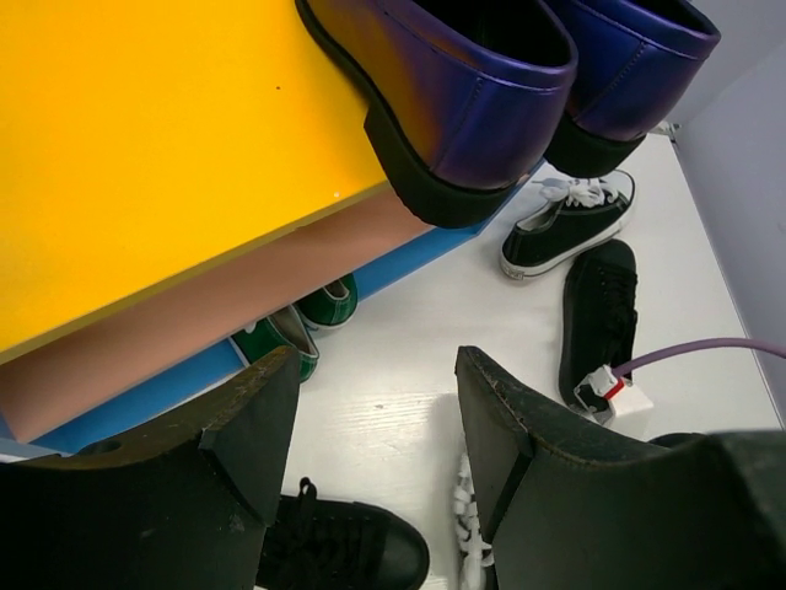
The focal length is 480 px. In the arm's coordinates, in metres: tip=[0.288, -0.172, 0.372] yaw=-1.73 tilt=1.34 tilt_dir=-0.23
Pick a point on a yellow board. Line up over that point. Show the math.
Yellow board: at (178, 132)
Where the gripper would land: (328, 414)
Error right in the picture ~ -0.092 m
Error up in the picture ~ 0.144 m
Picture right, in the arm's axes = (cos(yaw), sin(yaw)) = (cos(-1.73), sin(-1.73)) = (-0.159, -0.987)
Picture up, in the arm's axes = (-sin(yaw), cos(yaw)) = (0.987, -0.159)
Move = error right * picture right + error up * picture up = -0.092 * (-0.159, -0.987) + 0.144 * (0.987, -0.159) = (0.157, 0.068) m
New position = tip + move = (0.288, -0.172) + (0.157, 0.068) = (0.445, -0.104) m
Length of the move = sqrt(0.157**2 + 0.068**2) = 0.171 m
Lined up to begin with (within 0.02 m)? 0.171 >= 0.02, so no
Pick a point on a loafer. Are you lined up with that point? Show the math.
Loafer: at (642, 48)
Where the gripper would land: (328, 414)
Error right in the picture ~ 0.143 m
Error up in the picture ~ 0.185 m
Picture right, in the arm's axes = (cos(yaw), sin(yaw)) = (cos(-1.73), sin(-1.73)) = (-0.159, -0.987)
Picture up, in the arm's axes = (-sin(yaw), cos(yaw)) = (0.987, -0.159)
Move = error right * picture right + error up * picture up = 0.143 * (-0.159, -0.987) + 0.185 * (0.987, -0.159) = (0.160, -0.171) m
New position = tip + move = (0.288, -0.172) + (0.160, -0.171) = (0.448, -0.343) m
Length of the move = sqrt(0.160**2 + (-0.171)**2) = 0.234 m
Lined up (within 0.02 m)? 0.234 >= 0.02, so no
